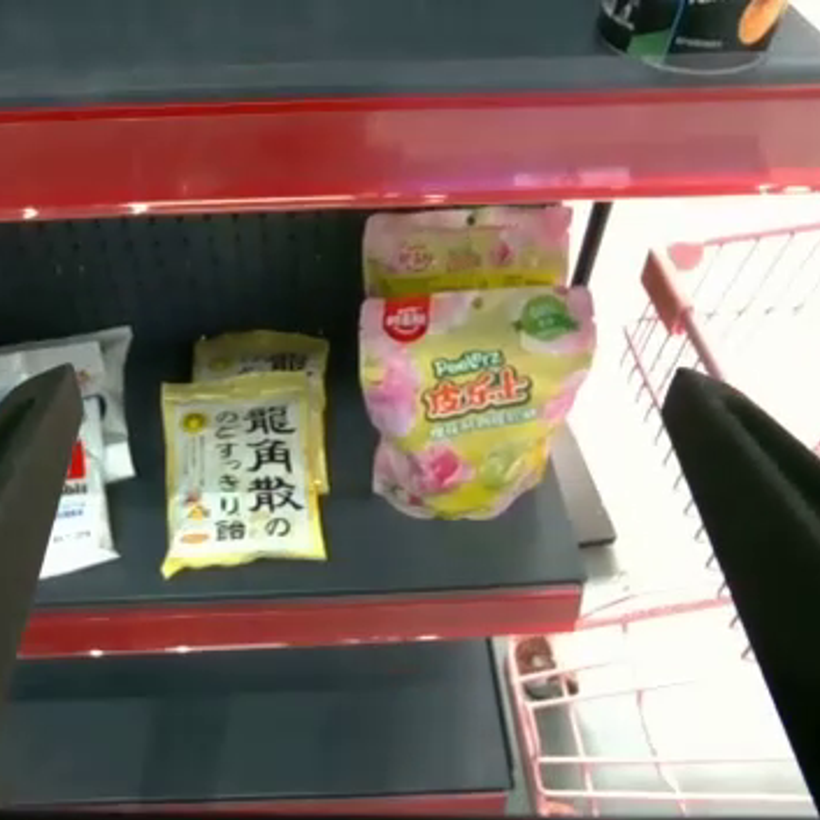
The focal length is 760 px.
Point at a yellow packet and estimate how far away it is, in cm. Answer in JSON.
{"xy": [238, 419], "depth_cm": 66.9}
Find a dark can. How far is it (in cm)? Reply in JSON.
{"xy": [698, 36], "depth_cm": 27.3}
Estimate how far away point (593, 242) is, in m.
0.915
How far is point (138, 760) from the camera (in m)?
0.909
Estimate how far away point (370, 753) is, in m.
0.913
